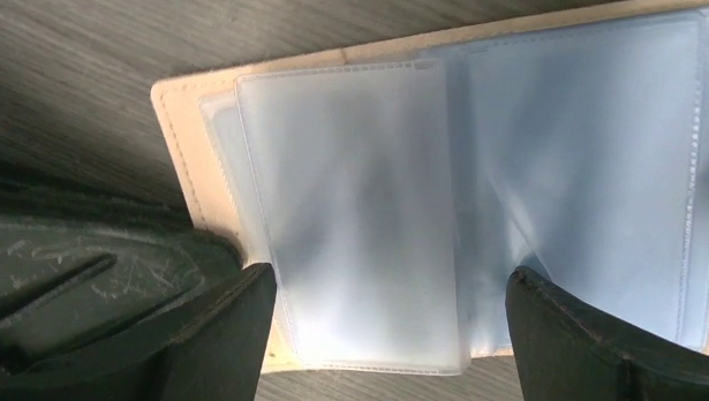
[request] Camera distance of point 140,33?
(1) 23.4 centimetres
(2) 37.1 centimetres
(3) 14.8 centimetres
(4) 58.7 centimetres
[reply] 3
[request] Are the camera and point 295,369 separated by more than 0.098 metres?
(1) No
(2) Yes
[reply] 2
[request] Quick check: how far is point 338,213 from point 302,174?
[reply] 1.5 centimetres
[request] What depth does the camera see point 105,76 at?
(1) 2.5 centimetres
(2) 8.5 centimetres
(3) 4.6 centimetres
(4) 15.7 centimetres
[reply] 4
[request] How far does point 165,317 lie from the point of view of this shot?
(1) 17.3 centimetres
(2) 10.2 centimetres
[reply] 2
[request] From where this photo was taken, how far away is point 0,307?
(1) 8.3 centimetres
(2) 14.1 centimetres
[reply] 2
